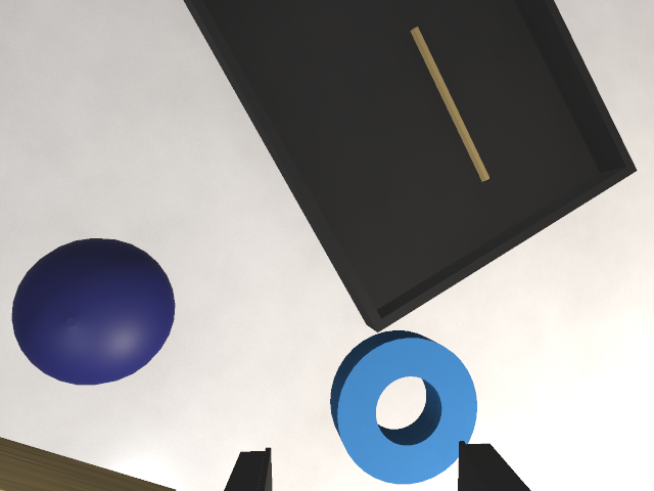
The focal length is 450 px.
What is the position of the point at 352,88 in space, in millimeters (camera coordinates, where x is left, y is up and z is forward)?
(-12, 77, 221)

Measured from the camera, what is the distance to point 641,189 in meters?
0.252

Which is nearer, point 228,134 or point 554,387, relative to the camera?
point 228,134

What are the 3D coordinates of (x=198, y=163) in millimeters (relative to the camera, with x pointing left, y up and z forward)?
(60, 39, 212)

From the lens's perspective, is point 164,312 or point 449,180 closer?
point 164,312

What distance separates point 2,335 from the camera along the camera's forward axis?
199mm

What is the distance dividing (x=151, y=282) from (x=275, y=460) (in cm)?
11.0

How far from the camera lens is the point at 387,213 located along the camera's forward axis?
8.84 inches

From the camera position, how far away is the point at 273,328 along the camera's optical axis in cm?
21.8

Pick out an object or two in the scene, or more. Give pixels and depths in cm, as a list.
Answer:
- ball (93, 311): 15.3 cm
- tray (406, 135): 22.6 cm

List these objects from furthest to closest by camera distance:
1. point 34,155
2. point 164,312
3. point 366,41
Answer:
point 366,41 → point 34,155 → point 164,312

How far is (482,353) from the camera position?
0.236 m

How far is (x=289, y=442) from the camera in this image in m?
0.220

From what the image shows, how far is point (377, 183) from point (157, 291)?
11.4 cm

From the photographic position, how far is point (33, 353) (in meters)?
0.155

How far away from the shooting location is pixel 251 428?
0.711ft

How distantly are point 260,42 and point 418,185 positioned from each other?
0.103 metres

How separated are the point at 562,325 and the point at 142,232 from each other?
22.0 cm
